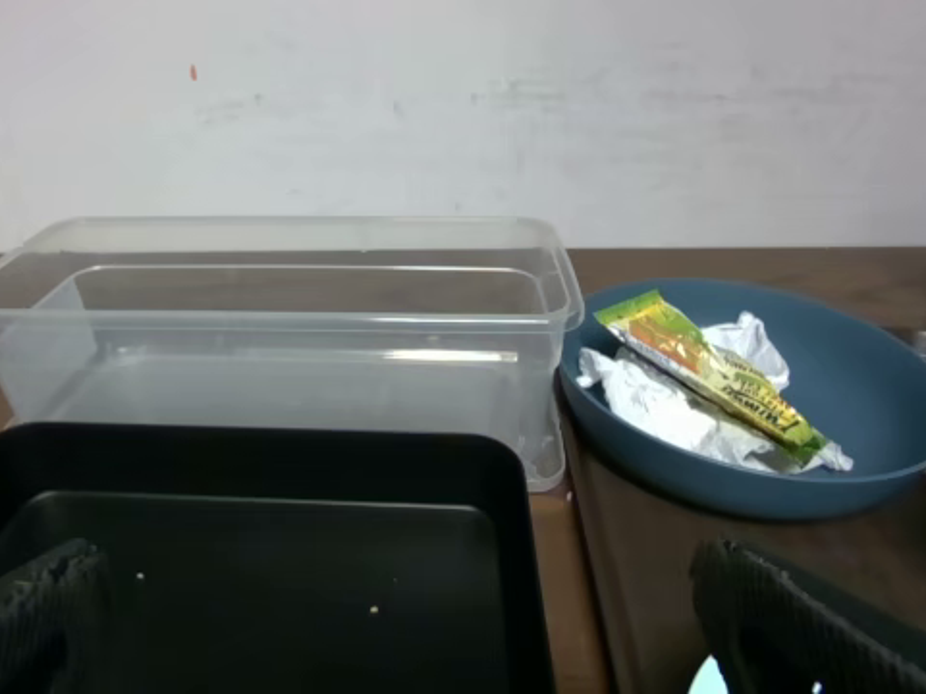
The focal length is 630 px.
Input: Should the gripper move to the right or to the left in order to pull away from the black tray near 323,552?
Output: right
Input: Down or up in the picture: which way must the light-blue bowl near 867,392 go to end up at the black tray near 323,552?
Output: down
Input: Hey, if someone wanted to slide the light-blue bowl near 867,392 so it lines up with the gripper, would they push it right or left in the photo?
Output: left
